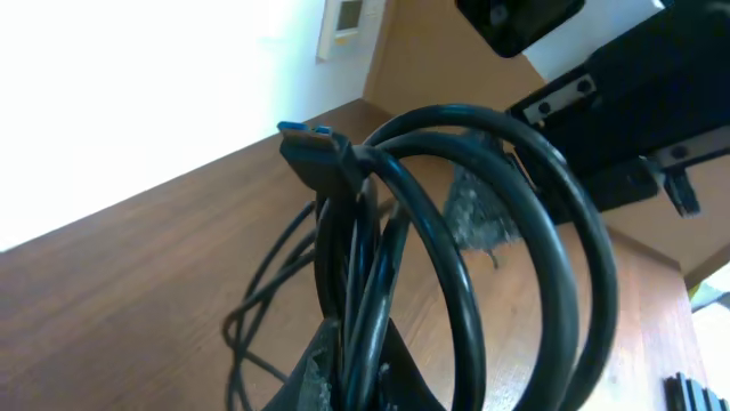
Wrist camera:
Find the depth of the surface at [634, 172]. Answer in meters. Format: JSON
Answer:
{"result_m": 0.164}
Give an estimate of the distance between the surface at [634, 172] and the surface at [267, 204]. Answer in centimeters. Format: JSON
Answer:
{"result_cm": 48.8}
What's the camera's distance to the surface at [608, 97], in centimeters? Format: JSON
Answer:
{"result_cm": 16.4}
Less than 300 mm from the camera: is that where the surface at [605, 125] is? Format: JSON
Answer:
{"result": true}
